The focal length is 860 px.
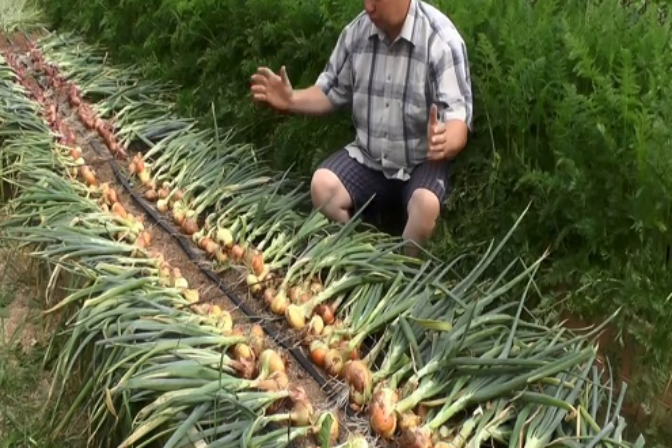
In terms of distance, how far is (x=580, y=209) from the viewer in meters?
2.48

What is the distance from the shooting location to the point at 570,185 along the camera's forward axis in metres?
2.44

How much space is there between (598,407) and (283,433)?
793mm

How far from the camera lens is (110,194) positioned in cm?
366

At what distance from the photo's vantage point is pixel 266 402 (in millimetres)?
2240

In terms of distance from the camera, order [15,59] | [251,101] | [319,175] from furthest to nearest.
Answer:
[15,59] > [251,101] > [319,175]

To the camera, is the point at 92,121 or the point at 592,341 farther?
the point at 92,121

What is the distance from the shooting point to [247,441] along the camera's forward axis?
2067 mm

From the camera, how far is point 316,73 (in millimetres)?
3783

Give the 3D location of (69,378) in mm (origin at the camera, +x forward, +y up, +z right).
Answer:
(2827, -508, -878)

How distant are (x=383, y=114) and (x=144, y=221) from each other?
1156 mm

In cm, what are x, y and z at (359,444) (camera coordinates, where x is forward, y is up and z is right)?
(207, -53, 6)

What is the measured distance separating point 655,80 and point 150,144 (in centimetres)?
251

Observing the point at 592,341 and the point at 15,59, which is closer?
the point at 592,341

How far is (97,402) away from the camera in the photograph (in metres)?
2.46

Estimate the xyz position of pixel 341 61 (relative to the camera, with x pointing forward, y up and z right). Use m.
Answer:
(3.29, 0.62, 0.02)

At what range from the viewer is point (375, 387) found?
7.51ft

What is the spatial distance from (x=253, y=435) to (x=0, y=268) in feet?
7.12

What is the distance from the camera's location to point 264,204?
3.21 metres

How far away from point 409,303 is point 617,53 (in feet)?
3.30

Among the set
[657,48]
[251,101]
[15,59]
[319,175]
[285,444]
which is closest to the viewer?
[285,444]

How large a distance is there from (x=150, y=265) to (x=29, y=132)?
1686 mm

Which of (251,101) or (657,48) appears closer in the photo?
(657,48)
